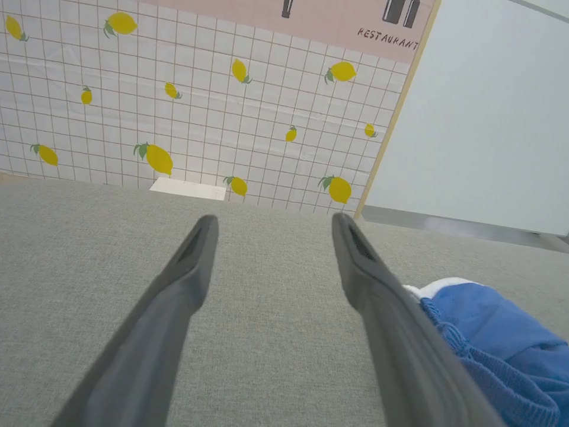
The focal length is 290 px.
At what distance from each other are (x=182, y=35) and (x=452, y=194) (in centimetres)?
112.0

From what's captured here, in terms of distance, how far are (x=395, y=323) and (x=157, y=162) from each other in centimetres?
91.6

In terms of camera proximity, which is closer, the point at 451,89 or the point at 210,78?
the point at 210,78

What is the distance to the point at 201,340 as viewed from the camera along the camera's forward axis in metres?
0.220

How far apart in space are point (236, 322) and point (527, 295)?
0.370 meters

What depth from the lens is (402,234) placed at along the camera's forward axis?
0.461 meters

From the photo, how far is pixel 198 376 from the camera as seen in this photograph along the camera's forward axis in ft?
0.647

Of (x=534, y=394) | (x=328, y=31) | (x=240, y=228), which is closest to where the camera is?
(x=534, y=394)

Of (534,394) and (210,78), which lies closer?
(534,394)

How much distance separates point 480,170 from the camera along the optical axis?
1.148m

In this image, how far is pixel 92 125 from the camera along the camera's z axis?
78.3 centimetres

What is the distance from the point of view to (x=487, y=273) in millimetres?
404

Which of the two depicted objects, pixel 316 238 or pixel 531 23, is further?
pixel 531 23

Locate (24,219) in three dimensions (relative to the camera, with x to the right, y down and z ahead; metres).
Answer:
(-0.294, 0.007, 0.297)

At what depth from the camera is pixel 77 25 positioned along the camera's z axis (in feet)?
2.138

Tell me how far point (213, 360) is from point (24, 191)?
13.98 inches

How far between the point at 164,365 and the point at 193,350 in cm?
16.5

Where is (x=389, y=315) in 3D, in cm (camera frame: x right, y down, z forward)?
(2.5, 2.4, 7.1)

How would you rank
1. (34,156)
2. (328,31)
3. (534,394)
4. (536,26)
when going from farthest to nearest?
(536,26)
(34,156)
(328,31)
(534,394)

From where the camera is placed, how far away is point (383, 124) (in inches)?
34.08

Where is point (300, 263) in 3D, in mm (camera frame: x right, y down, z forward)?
(17, 55, 326)

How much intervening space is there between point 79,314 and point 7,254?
11.5 centimetres

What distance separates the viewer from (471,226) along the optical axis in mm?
1292
